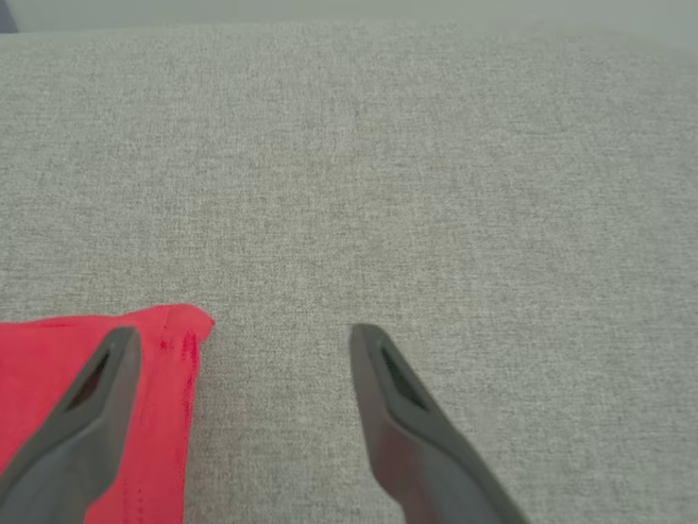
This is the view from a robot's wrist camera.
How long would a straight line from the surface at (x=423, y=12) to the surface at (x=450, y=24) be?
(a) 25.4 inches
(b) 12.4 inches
b
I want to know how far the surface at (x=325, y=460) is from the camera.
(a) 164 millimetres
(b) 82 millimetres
a
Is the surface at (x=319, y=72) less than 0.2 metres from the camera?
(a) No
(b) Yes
a
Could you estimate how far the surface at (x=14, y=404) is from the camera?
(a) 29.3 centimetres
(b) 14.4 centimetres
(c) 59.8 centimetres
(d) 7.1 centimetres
b
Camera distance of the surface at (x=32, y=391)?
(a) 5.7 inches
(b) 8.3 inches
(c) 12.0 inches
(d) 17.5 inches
a
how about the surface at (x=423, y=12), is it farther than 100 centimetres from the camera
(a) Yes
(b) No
b
